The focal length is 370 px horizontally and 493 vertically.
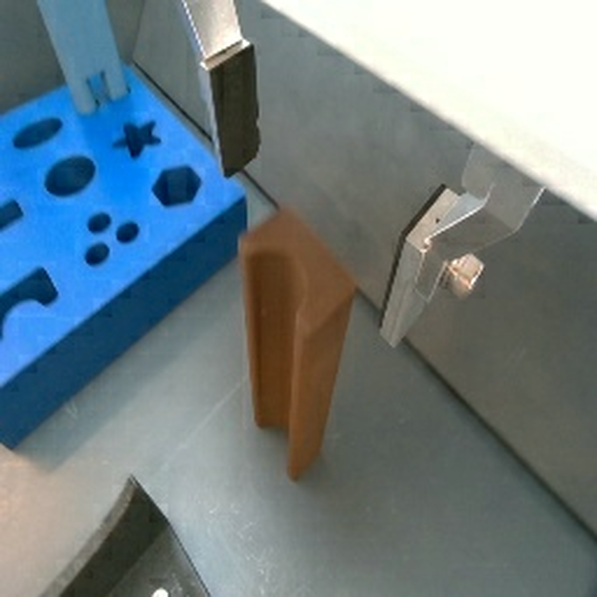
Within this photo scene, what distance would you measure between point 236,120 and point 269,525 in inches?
7.79

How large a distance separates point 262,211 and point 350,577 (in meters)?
0.261

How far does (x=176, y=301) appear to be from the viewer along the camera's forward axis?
321 mm

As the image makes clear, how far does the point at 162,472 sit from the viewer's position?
0.854 feet

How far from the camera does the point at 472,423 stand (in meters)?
0.284

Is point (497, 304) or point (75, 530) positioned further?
point (497, 304)

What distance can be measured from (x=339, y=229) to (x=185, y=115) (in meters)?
0.242

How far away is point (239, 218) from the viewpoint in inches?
12.97

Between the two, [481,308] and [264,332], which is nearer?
[264,332]

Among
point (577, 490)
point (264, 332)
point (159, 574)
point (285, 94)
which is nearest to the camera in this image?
point (264, 332)

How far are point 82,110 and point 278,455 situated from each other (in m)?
0.318

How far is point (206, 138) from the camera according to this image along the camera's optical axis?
0.431 m

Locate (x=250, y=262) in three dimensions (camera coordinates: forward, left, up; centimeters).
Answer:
(16.1, 1.8, 1.2)

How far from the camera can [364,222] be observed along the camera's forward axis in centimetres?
32.7

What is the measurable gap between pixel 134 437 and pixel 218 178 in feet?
0.580

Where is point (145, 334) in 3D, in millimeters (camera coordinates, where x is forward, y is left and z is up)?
(311, 125, -23)

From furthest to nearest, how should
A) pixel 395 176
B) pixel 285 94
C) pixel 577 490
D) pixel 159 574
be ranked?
pixel 285 94, pixel 395 176, pixel 577 490, pixel 159 574

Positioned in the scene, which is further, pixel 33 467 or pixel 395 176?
pixel 395 176

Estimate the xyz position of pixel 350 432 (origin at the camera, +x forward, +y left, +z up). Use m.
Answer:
(0.279, -0.045, -0.077)

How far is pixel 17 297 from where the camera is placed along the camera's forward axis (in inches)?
10.76

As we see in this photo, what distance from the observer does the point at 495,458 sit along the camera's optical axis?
0.273m

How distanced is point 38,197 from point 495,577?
1.355 feet

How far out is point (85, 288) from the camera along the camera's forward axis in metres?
0.268
